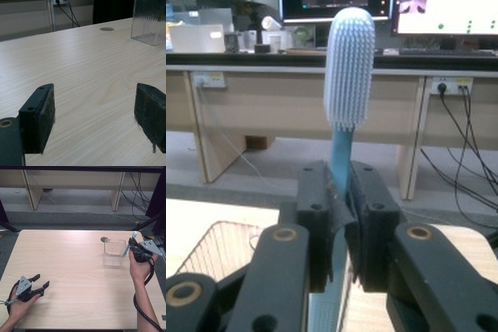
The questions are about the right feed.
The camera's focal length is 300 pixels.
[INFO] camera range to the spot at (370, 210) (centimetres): 7.6
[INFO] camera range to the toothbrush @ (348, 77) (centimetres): 8.4
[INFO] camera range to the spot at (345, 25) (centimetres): 8.0
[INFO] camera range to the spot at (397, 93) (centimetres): 139.2
